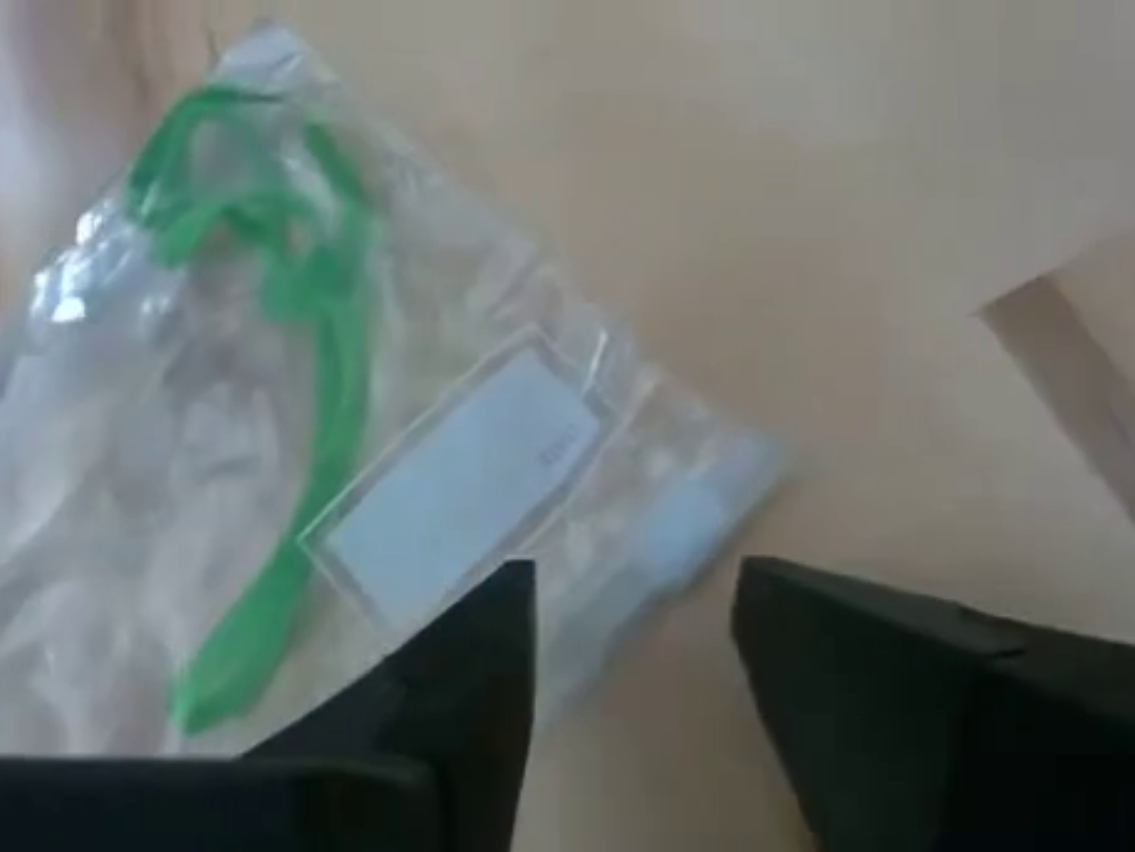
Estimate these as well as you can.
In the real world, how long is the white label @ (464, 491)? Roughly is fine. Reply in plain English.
Taking its longest dimension, the white label @ (464, 491) measures about 5 centimetres.

